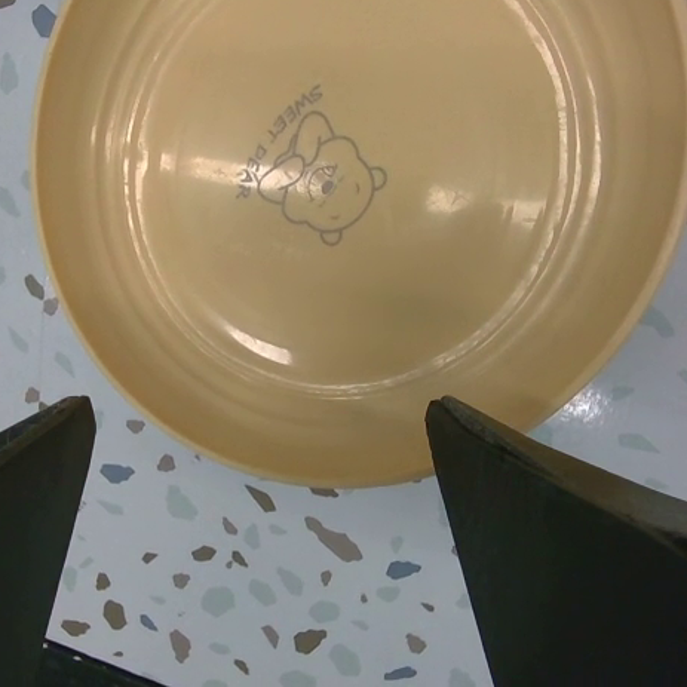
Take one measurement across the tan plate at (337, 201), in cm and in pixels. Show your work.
True span ≈ 19.4 cm
Opposite edges: (42, 230), (680, 230)
Apparent span = 680 − 42 = 638 px
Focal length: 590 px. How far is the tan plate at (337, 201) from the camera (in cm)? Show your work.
Depth = focal length × true span / apparent span = 590 × 19.4 / 638 = 17.9 cm
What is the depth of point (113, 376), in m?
0.205
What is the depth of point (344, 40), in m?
0.184
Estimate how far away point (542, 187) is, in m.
0.172
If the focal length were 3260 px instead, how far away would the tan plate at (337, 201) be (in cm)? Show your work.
Depth = focal length × true span / apparent span = 3260 × 19.4 / 638 = 99.1 cm
